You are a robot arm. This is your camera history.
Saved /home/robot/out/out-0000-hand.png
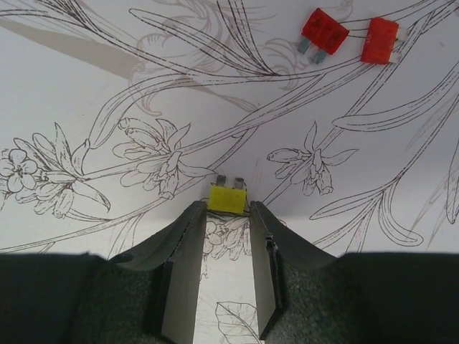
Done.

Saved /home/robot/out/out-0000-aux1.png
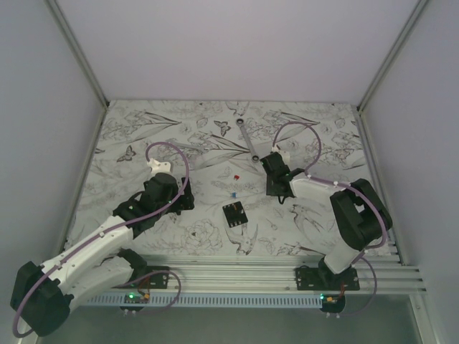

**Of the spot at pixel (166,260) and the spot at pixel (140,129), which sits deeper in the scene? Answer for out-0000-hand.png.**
the spot at pixel (140,129)

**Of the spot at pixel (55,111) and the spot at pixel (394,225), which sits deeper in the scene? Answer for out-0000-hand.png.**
the spot at pixel (394,225)

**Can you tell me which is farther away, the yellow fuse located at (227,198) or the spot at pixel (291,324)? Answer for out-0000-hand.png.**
the yellow fuse located at (227,198)

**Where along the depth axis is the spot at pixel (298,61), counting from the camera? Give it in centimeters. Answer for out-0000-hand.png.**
about 13.3 centimetres

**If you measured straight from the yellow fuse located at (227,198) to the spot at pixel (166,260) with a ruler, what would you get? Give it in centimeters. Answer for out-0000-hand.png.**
about 7.6 centimetres

